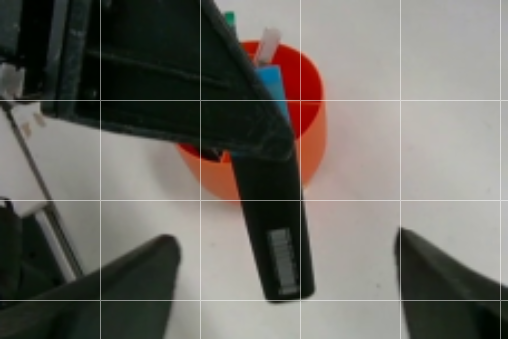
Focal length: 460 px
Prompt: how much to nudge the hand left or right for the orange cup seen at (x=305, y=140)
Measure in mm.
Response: 10 right

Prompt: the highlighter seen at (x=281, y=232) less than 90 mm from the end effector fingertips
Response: yes

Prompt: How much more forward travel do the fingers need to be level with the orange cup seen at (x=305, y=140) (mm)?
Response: 199

